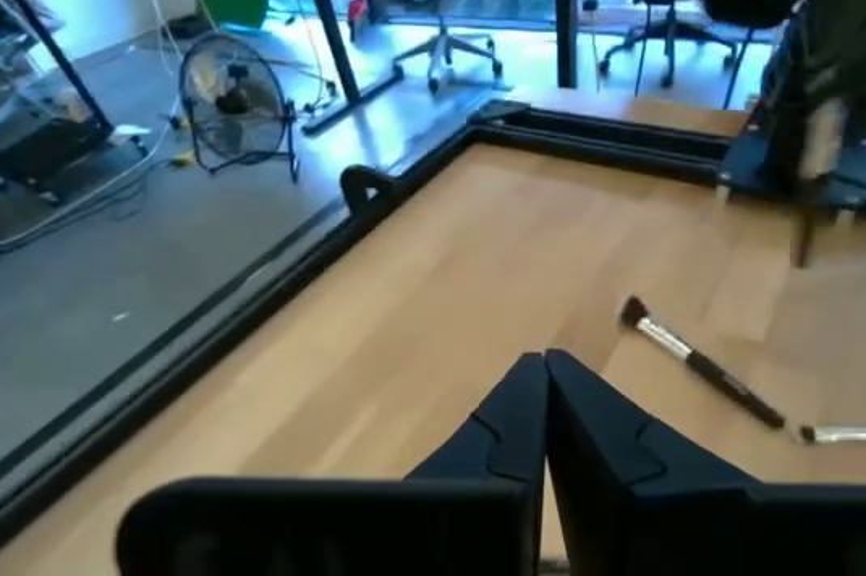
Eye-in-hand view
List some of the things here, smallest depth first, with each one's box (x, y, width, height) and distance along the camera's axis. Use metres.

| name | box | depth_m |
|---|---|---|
| makeup brush | [618, 296, 167, 134] | 0.422 |
| black floor fan | [180, 32, 118, 151] | 2.538 |

